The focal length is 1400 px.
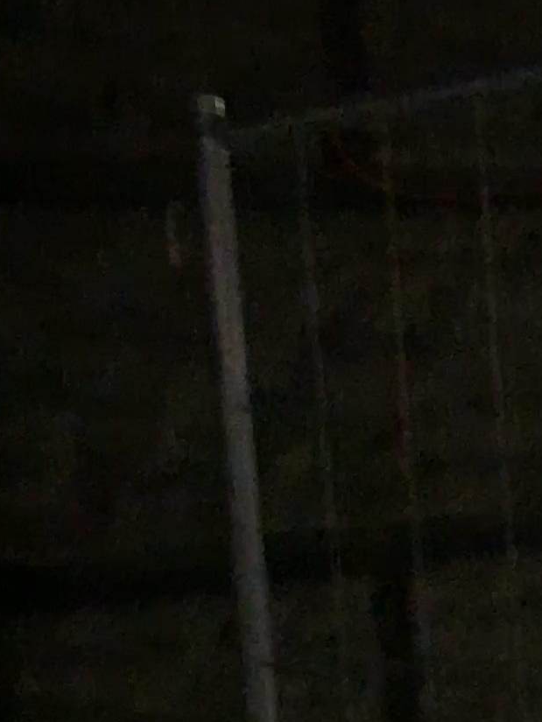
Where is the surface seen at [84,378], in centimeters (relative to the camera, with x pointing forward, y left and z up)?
(180, 23, -2)

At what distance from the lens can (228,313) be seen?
159cm

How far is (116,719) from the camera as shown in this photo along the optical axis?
5.82 ft

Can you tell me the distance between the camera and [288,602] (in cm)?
191

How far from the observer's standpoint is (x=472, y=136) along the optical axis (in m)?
2.10

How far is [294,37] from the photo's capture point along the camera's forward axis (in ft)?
6.50

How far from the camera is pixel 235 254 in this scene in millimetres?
1923

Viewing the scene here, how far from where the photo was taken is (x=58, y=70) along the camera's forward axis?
1.83m

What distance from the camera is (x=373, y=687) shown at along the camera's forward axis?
1.95m

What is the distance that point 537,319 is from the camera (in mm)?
2103
